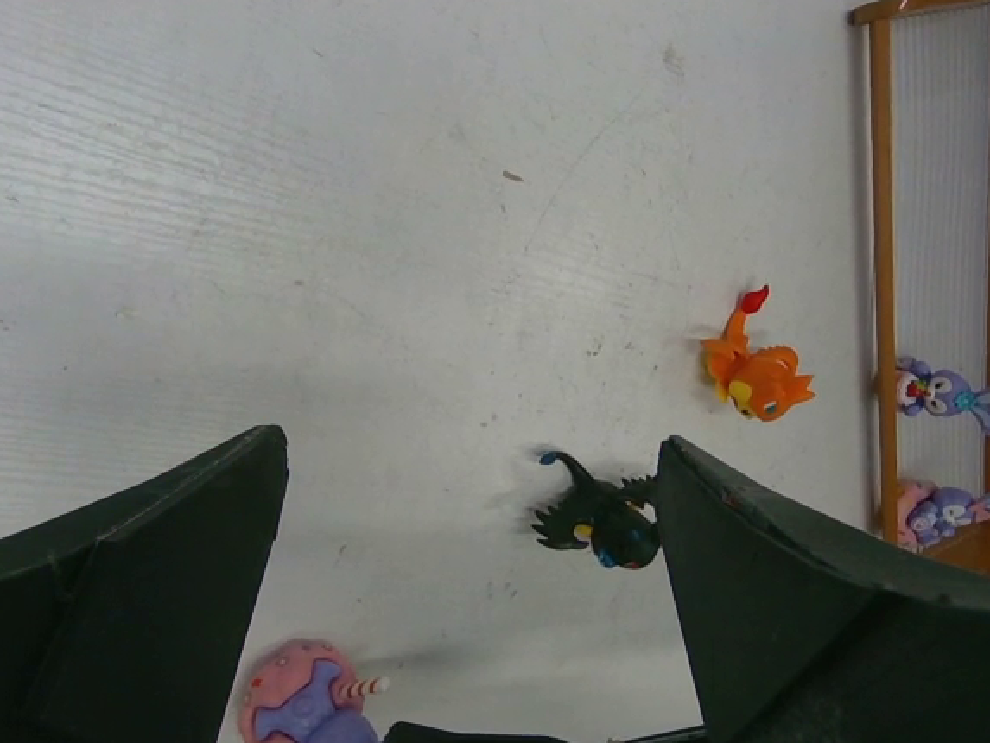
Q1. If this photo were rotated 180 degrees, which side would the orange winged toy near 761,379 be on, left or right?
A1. left

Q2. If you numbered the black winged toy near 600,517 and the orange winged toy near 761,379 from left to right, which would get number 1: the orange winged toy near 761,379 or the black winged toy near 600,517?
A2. the black winged toy

